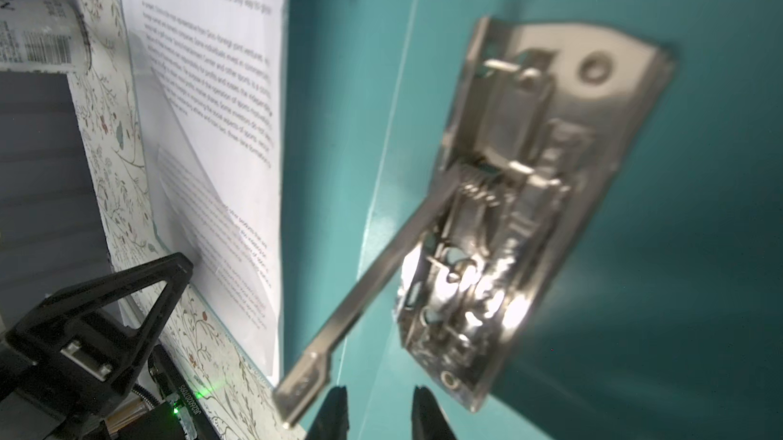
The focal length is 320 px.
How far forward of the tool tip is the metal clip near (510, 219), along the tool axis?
0.005 m

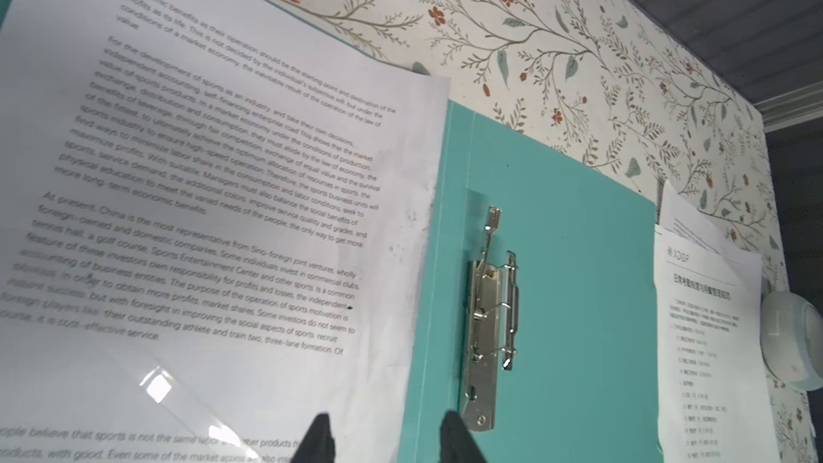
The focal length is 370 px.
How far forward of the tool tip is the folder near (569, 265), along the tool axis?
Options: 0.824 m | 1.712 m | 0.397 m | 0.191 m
0.191 m

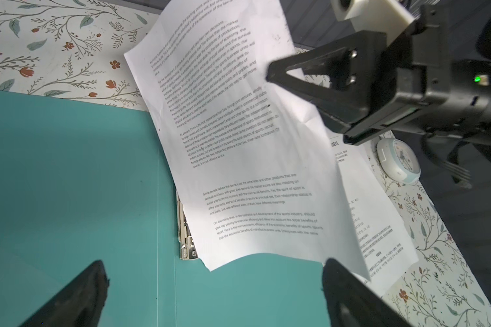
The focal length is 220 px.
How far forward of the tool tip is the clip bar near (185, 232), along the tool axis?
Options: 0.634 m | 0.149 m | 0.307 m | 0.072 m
0.149 m

